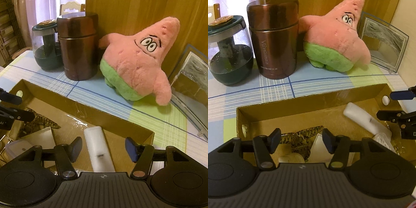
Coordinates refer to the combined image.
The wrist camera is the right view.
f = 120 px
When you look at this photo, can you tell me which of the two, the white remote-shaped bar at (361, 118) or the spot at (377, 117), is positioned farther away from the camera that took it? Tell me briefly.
Probably the white remote-shaped bar at (361, 118).
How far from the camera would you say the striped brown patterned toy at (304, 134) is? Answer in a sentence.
The camera is 22.5 cm from the striped brown patterned toy at (304, 134).
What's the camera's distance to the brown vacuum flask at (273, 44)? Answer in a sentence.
That's 21.7 cm.
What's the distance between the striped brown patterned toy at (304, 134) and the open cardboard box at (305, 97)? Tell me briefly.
Straight line: 7.2 cm.
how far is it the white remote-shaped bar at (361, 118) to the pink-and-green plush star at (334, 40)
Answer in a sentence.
That's roughly 18.8 cm.
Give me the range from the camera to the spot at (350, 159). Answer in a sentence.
It's 20.0 cm away.
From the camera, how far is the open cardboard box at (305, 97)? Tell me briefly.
Roughly 20.6 cm from the viewpoint.
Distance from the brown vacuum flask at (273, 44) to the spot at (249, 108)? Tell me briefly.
Approximately 13.8 cm.
